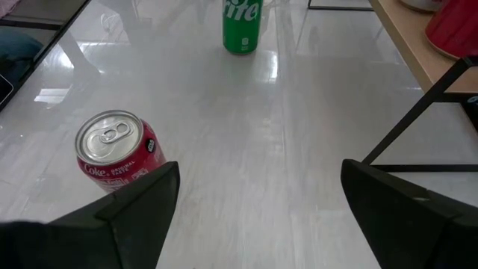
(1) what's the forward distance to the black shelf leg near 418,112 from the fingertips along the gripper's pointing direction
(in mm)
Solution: 127 mm
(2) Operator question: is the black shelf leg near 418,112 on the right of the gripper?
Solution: Yes
